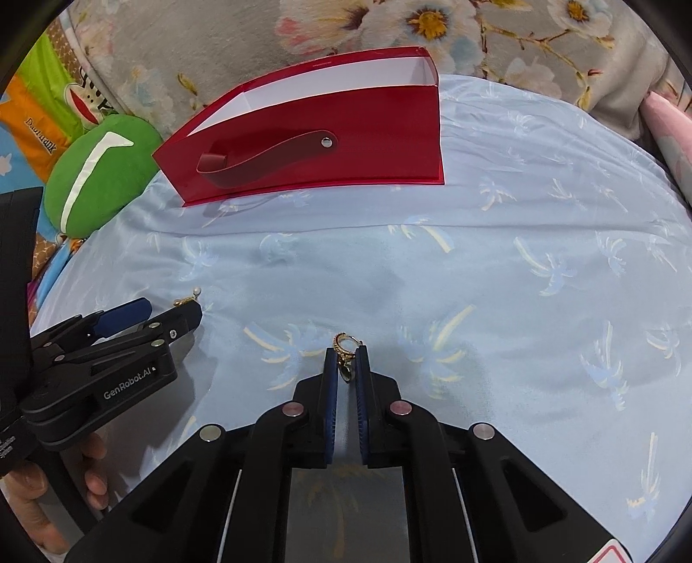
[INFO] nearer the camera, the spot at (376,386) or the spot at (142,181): the spot at (376,386)
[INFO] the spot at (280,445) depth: 6 cm
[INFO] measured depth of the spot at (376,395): 9 cm
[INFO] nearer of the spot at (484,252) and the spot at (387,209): the spot at (484,252)
